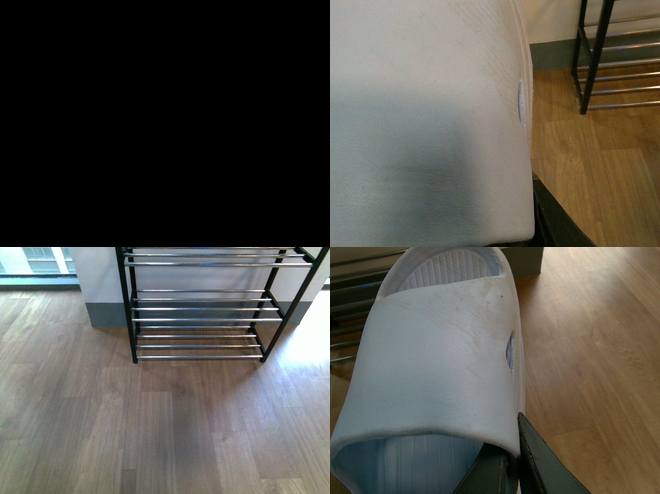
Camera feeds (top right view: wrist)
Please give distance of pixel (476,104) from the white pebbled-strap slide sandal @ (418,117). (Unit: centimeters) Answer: Around 1.5 centimeters.
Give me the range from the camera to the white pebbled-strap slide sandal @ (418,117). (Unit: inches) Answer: Close to 2.4 inches.
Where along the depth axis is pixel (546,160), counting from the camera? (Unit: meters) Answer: Somewhere near 0.624 meters.
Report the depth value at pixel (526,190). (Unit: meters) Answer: I'd say 0.072 meters.
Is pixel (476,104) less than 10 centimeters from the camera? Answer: yes
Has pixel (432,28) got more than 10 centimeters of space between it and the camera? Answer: no
